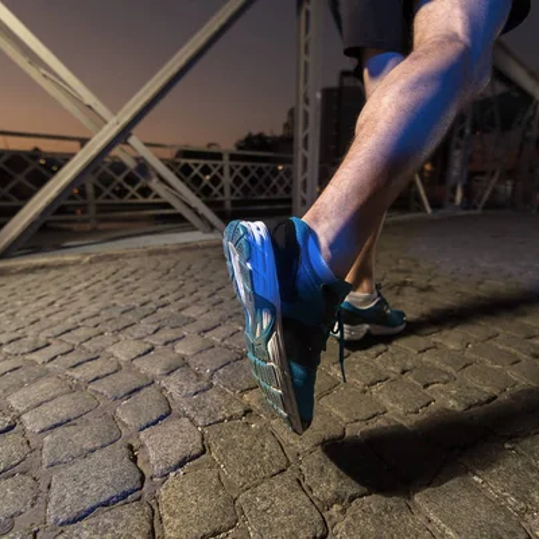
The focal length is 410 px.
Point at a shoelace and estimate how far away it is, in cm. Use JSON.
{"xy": [341, 345], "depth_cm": 65.4}
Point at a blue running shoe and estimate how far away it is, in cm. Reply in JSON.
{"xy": [283, 310], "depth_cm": 52.7}
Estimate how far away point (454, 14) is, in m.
0.60
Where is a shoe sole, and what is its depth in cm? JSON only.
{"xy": [262, 313], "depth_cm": 53.1}
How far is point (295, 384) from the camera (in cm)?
53.4
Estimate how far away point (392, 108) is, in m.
0.56
